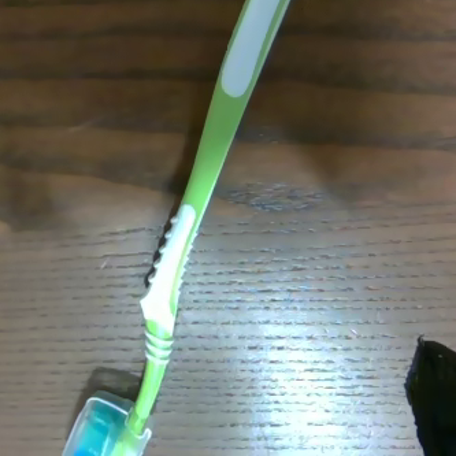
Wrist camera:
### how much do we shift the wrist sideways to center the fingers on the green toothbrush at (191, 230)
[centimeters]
0.2 cm right, approximately.

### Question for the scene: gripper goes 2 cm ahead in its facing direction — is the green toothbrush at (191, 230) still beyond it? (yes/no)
Yes

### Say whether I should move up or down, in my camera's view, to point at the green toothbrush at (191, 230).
That's a move up.

